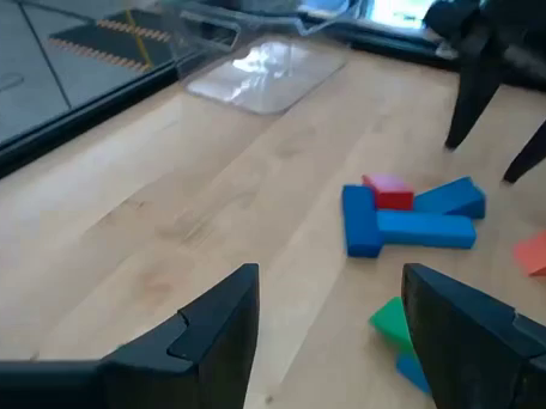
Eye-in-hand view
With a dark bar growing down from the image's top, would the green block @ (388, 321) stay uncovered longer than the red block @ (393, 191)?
yes
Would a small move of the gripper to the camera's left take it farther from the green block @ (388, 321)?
yes
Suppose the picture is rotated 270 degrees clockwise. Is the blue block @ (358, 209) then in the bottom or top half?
top
